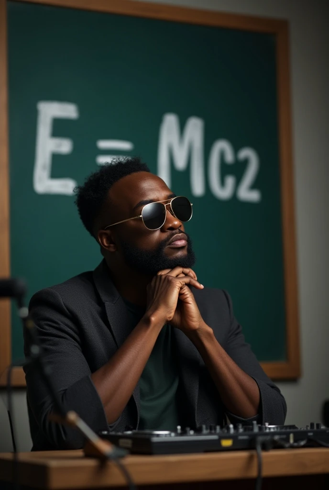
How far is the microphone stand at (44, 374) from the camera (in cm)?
224.2
